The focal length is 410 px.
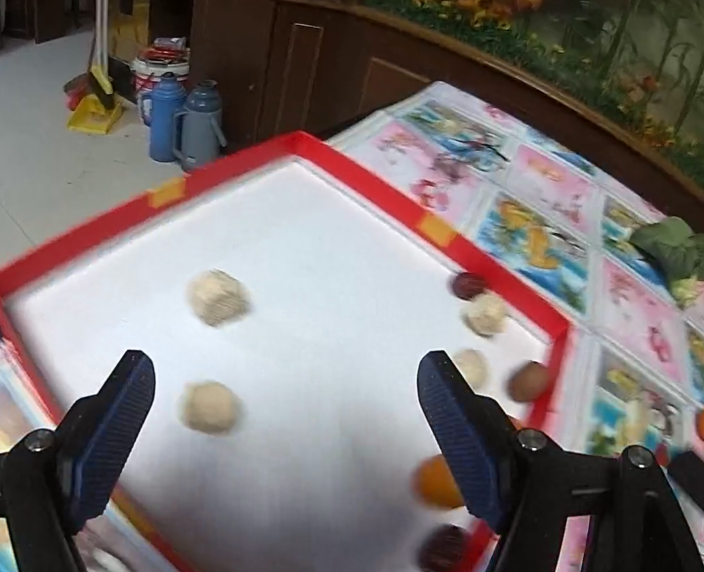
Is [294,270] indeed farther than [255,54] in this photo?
No

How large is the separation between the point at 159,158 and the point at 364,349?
160.2 cm

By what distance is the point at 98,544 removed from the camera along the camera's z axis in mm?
127

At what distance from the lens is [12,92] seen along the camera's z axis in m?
1.635

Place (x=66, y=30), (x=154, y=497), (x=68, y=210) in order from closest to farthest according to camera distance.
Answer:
(x=154, y=497) < (x=68, y=210) < (x=66, y=30)

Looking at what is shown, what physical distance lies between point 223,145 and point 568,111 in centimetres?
125.5

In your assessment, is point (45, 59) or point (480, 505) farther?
point (45, 59)

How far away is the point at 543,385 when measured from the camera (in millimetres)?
233

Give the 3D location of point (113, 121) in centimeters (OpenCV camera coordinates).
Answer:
(-112.0, -77.4, 161.9)

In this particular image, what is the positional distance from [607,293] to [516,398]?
0.208m

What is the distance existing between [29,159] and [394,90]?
155.0 centimetres

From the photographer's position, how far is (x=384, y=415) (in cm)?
20.9

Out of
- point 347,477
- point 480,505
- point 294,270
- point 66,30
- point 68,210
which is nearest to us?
point 480,505

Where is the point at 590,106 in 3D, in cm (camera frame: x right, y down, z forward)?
(79.3, -53.8, 108.1)

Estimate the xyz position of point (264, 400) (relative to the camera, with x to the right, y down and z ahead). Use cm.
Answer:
(-4.1, 5.6, 19.3)

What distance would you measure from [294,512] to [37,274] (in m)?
0.180

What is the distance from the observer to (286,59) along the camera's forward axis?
4.294 ft

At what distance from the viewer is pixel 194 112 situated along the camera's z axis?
134.1cm

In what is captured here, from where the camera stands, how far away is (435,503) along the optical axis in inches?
7.09

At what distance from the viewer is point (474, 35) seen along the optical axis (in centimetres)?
111.9

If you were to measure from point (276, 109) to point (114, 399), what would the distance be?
1.546m

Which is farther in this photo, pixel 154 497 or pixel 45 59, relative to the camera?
pixel 45 59

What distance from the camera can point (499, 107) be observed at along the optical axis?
3.820 feet
